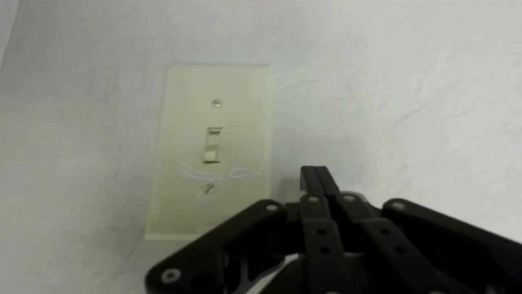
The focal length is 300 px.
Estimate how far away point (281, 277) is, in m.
0.087
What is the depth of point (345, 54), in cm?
22.3
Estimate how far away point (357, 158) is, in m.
0.206
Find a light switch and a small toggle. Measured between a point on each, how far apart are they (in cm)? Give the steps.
Light switch: at (240, 90), depth ≈ 21.7 cm
Small toggle: at (211, 155), depth ≈ 20.7 cm
Gap in the image plane ≈ 5.1 cm
Depth gap = 21.7 − 20.7 = 1.0 cm
Straight-line distance = √(gap in the image plane² + depth gap²) = √(5.1² + 1.0²) = 5.2 cm
